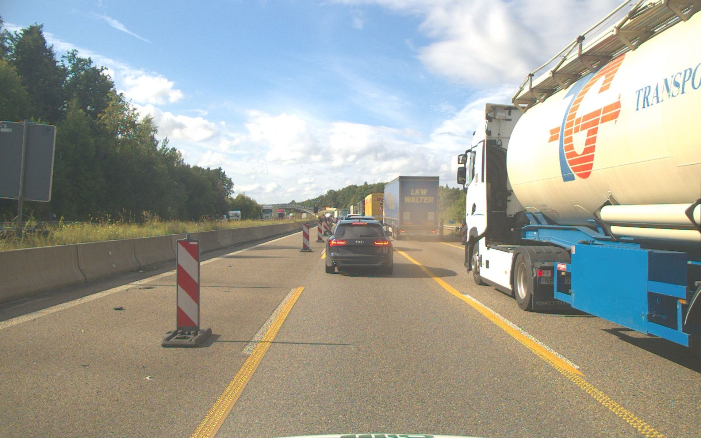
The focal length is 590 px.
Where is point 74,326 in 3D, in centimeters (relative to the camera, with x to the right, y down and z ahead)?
(-381, 143, 797)

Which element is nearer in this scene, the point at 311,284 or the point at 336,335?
the point at 336,335

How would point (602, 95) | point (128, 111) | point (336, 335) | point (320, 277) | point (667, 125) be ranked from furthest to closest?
point (128, 111) → point (320, 277) → point (336, 335) → point (602, 95) → point (667, 125)

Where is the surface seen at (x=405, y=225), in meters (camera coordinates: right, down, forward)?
(3.17, 0.57, 37.63)

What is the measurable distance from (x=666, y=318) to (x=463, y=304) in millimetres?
4989

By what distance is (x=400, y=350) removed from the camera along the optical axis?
6830 mm

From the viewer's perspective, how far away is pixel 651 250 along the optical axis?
233 inches

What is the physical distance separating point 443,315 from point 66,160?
195 feet

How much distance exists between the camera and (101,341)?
23.3 ft

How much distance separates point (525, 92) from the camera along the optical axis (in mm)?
10498

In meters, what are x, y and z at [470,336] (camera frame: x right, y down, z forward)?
(1.49, 1.50, 7.68)

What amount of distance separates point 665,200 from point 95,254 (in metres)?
12.4

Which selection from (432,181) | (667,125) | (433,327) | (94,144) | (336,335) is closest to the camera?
(667,125)

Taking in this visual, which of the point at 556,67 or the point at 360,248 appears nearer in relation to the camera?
the point at 556,67

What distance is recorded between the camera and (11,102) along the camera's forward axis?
4550 centimetres

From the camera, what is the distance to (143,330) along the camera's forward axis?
7.80m

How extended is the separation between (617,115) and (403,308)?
4819 mm

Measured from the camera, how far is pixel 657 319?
19.1 feet

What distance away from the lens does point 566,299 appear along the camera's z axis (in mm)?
8145

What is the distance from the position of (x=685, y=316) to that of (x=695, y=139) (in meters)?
1.63

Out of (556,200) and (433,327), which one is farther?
(556,200)

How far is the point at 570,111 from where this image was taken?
8.07m

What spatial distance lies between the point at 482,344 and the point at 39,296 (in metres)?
8.45
